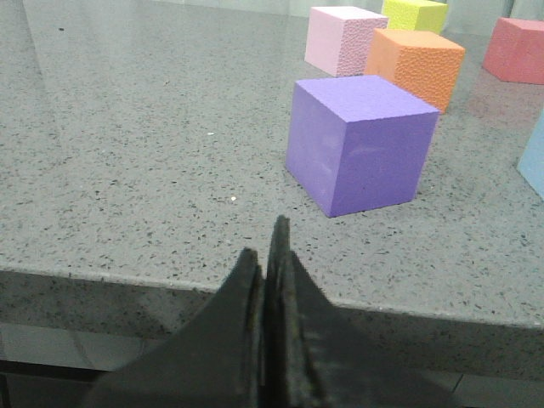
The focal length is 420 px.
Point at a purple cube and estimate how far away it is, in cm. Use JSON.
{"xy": [357, 140], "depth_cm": 21.3}
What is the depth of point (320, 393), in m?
0.06
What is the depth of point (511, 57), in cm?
47.9
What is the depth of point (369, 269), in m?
0.20
